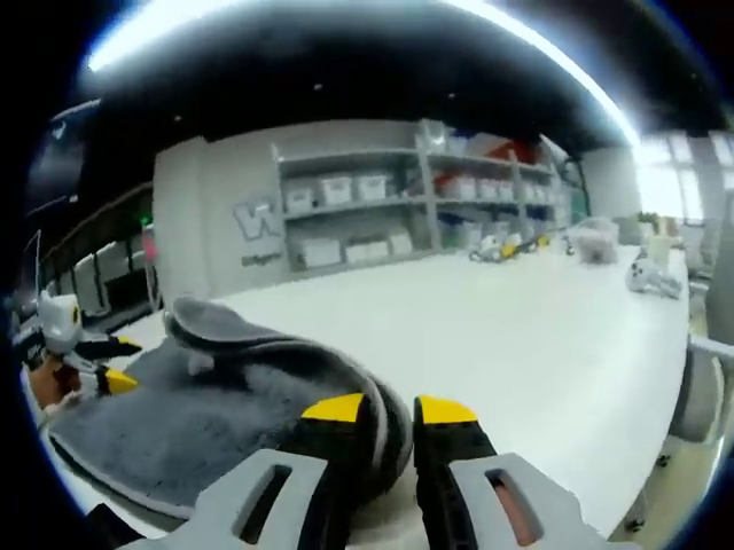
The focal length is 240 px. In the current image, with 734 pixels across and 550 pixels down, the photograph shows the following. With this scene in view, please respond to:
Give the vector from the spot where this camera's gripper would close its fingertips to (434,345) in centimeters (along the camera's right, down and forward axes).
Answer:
(4.7, 1.1, 13.6)

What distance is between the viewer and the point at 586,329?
210 mm

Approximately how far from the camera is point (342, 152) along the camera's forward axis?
2097mm

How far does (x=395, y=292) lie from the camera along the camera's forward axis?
1.838 ft

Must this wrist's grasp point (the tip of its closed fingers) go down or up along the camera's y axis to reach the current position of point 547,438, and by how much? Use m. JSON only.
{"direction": "down", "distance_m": 0.037}

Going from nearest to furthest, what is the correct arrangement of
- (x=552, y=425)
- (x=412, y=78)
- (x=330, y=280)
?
(x=552, y=425) < (x=330, y=280) < (x=412, y=78)

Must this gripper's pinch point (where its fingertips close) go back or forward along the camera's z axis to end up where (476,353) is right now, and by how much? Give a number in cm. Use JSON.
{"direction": "forward", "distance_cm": 10.0}

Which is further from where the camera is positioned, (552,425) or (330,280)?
(330,280)

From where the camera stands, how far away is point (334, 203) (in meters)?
2.119

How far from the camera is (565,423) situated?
0.104m

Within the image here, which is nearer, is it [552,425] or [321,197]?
[552,425]

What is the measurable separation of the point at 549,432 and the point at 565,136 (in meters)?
5.610

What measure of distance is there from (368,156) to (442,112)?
1.566m

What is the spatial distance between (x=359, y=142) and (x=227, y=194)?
1.755 metres

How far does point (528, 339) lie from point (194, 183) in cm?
310.0

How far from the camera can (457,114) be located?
2785 millimetres

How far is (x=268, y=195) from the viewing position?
2.479m

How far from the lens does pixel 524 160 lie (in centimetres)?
366.1

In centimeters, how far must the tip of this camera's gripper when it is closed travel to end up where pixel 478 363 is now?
11.3

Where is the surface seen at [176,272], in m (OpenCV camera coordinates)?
(-2.283, -0.151, 1.992)

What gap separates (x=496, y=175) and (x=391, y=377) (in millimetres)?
4052

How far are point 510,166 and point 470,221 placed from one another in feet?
3.473

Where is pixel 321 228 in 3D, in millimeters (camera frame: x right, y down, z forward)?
(-697, -660, 2714)

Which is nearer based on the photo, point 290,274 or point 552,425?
point 552,425

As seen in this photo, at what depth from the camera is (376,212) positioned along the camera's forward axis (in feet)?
9.519

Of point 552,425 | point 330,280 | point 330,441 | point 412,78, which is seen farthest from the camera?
point 412,78

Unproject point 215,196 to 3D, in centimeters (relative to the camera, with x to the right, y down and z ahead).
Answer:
(-196.0, -104.9, 223.8)
